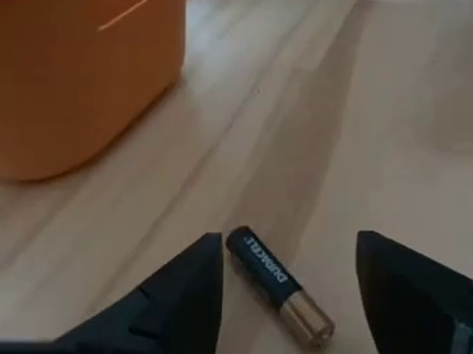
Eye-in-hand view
Suppose a fan blew on the orange bin seen at (5, 45) from the side that faces away from the centre of the picture. Which way would it get pushed, right or left?
Answer:
Right.
Facing the same way as the lens, would the orange bin seen at (5, 45) be off to your left or right?
Answer:
Left.
